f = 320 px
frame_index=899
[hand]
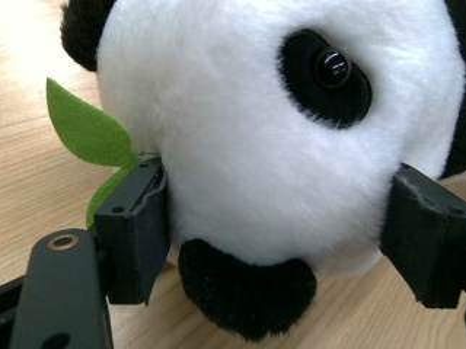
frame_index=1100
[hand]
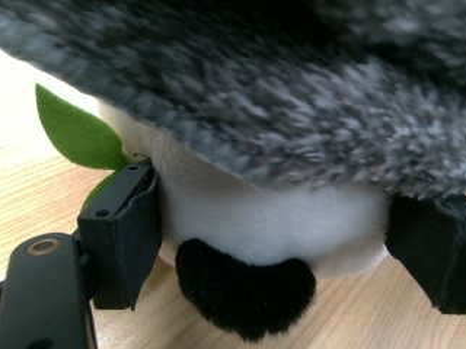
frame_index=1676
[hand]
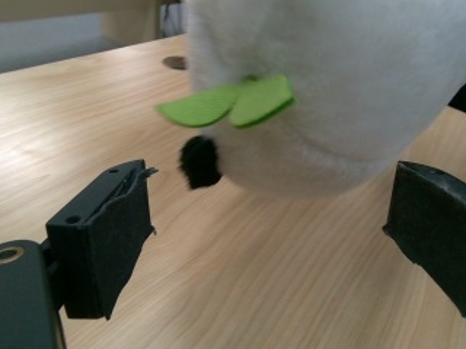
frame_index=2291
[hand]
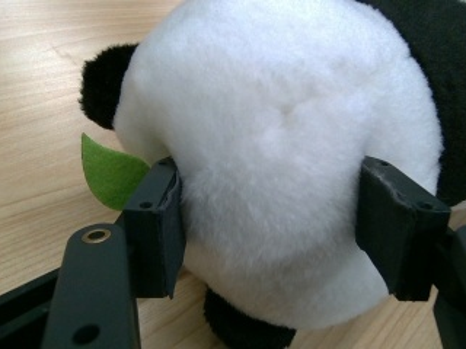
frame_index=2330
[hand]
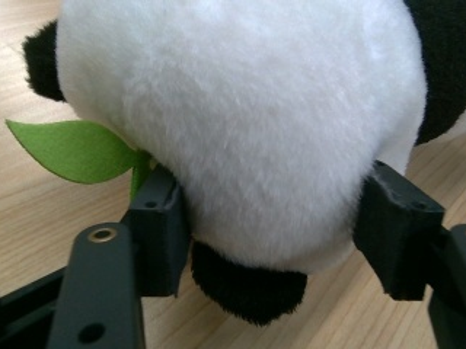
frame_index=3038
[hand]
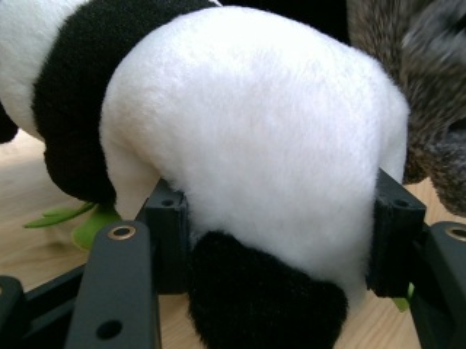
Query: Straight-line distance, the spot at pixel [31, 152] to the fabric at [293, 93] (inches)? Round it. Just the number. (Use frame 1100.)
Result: 5
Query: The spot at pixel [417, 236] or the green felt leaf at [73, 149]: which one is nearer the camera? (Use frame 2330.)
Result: spot at pixel [417, 236]
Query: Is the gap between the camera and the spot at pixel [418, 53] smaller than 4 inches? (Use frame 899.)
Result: Yes
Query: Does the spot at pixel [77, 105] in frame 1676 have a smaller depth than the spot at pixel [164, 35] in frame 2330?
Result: No
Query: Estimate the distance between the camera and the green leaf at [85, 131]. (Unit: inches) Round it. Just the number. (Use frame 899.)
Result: 4
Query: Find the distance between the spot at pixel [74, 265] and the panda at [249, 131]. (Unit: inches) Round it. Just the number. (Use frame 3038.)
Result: 6
